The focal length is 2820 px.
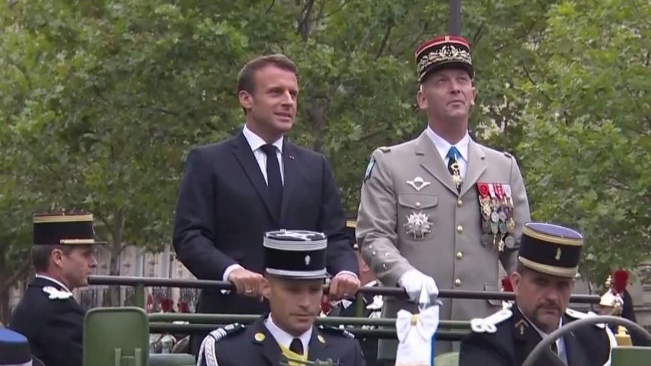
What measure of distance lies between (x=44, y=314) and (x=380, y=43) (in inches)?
1204

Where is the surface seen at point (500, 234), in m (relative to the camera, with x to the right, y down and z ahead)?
(0.80, 0.24, 12.88)

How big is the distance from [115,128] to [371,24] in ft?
17.1

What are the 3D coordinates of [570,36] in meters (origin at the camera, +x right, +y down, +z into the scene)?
(3.74, -2.24, 43.12)

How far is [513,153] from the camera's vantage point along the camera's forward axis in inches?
1868

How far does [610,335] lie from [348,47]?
32.8 m

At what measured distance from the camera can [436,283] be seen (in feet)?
41.8

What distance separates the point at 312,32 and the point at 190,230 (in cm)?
3165

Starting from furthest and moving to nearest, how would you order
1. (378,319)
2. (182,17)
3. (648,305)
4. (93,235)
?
(648,305) > (182,17) > (93,235) > (378,319)

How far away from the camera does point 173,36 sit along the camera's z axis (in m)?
41.2

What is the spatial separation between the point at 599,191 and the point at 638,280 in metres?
25.5

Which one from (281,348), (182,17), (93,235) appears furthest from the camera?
(182,17)

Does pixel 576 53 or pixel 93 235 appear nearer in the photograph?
pixel 93 235

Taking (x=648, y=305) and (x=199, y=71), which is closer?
(x=199, y=71)

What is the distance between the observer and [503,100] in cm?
4428

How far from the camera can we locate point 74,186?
181ft

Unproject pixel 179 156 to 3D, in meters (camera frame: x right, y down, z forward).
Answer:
(-2.33, -0.42, 45.09)

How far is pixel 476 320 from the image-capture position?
34.3 ft

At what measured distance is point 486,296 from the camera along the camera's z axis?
39.2 feet

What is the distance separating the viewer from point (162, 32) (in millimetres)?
42562

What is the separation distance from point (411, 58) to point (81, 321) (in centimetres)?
3064

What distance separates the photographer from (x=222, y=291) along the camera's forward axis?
12.3 metres

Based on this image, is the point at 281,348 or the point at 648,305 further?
the point at 648,305
